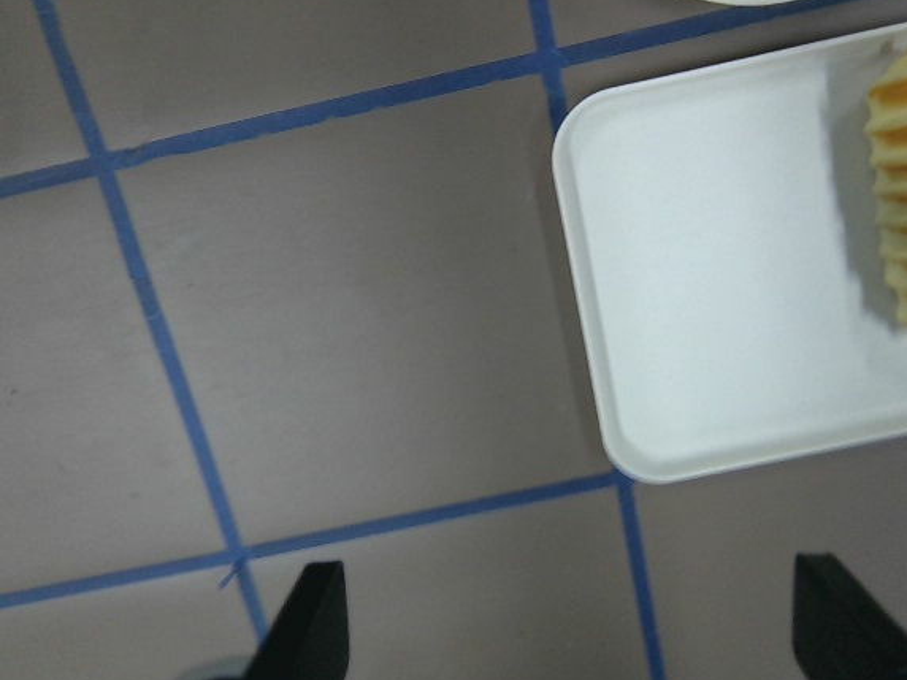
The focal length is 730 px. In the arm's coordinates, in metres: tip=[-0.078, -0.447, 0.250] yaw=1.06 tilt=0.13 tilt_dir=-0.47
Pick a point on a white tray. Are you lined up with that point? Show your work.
White tray: at (746, 341)
Spot straight below the gripper: (531, 313)
Gap right in the image ≈ 0.121 m
Gap up in the image ≈ -0.018 m
Image right, in the arm's axes = (cos(yaw), sin(yaw)) = (cos(1.06), sin(1.06)) = (0.489, 0.872)
Image up, in the arm's axes = (-sin(yaw), cos(yaw)) = (-0.872, 0.489)
Move = gap right · image right + gap up · image up = 0.121 · (0.489, 0.872) + (-0.018) · (-0.872, 0.489) = (0.075, 0.097) m
Goal = tip + move = (-0.078, -0.447) + (0.075, 0.097) = (-0.003, -0.350) m
Length of the move = √(0.075² + 0.097²) = 0.123 m
Lined up (within 0.02 m)? 0.123 ≥ 0.02, so no
